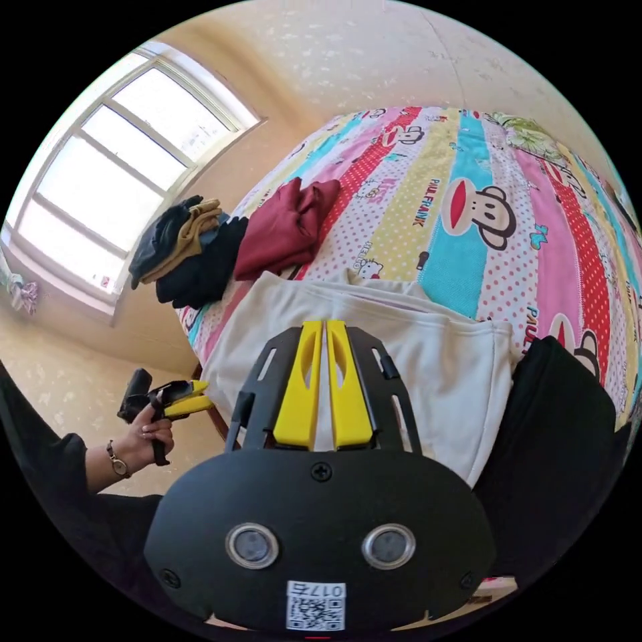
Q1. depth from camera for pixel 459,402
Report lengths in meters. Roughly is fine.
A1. 0.17 m

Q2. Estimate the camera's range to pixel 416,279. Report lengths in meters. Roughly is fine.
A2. 0.28 m

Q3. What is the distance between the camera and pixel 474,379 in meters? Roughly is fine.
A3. 0.16 m

